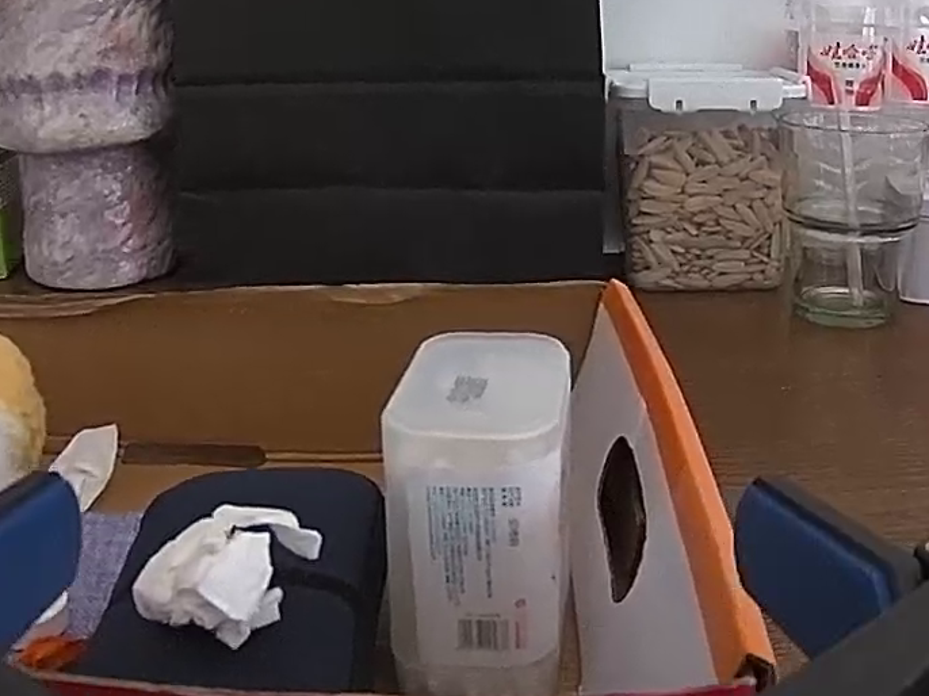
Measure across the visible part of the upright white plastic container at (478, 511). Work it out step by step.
Actual size ≈ 4.1 cm
Opposite edges: (385, 512), (564, 517)
Apparent size = √((564 - 385)² + (517 - 512)²) = 179 px
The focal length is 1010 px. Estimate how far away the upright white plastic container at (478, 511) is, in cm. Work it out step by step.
Distance from the camera = focal length · actual size / apparent size = 1010 · 4.1 / 179 = 23.1 cm
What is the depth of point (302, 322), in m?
0.37
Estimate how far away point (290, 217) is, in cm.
58.7
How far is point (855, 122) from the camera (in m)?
0.53
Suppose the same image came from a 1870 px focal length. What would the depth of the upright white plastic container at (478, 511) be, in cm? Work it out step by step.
Distance from the camera = focal length · actual size / apparent size = 1870 · 4.1 / 179 = 42.8 cm
